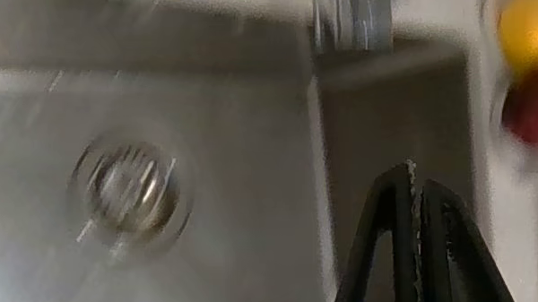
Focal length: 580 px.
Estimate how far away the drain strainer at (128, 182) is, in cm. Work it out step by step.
True size ≈ 10.5 cm
Opposite edges: (122, 138), (137, 250)
Size in pixels = √((137 - 122)² + (250 - 138)²) = 113 px
Distance = focal length × true size / size in pixels = 580 × 10.5 / 113 = 53.9 cm
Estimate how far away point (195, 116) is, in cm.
59.2
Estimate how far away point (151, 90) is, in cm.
54.8
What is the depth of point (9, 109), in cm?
45.9
